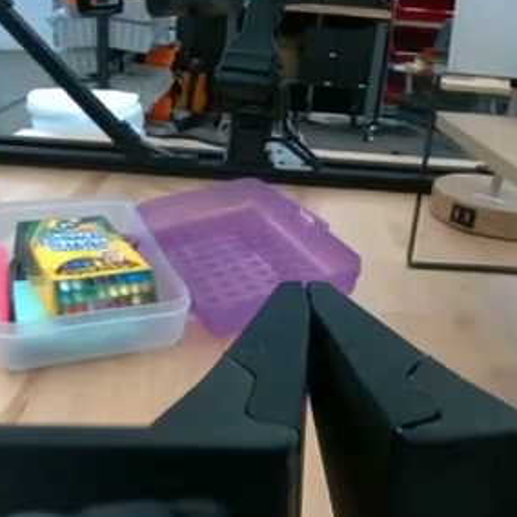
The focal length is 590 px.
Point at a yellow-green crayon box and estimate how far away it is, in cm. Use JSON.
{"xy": [90, 273], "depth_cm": 39.4}
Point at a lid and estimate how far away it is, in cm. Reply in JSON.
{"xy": [42, 102], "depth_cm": 222.2}
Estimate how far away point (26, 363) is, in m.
0.36
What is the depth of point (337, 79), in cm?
377.9
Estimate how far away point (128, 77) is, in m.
2.93
